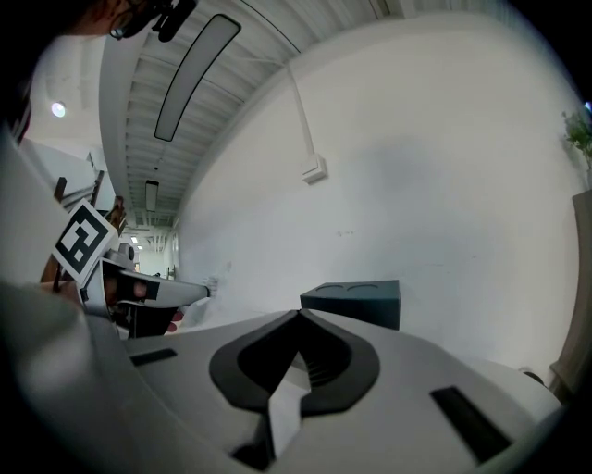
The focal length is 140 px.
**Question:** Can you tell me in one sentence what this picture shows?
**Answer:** A fisheye view from a grey and black gripper shows a white wall with a dark box-like object near it, a ribbed ceiling with long light fixtures, a black-and-white square marker on the left and some green leaves on the right.

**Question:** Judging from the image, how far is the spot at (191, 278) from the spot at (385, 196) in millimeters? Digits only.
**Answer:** 2140

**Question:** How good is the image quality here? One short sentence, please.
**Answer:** It is a wide fisheye view with dark corners, somewhat soft and dim.

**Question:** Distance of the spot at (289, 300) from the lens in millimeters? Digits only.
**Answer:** 573

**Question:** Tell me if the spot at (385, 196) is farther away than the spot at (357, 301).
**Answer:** yes

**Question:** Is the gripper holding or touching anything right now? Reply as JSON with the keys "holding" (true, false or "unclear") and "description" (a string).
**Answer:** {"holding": "unclear", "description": "A pale, pointed piece shows in the dark opening at the front, but it is hard to tell whether it is a held object or part of the gripper."}

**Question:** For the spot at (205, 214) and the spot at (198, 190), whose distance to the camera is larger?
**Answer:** spot at (198, 190)

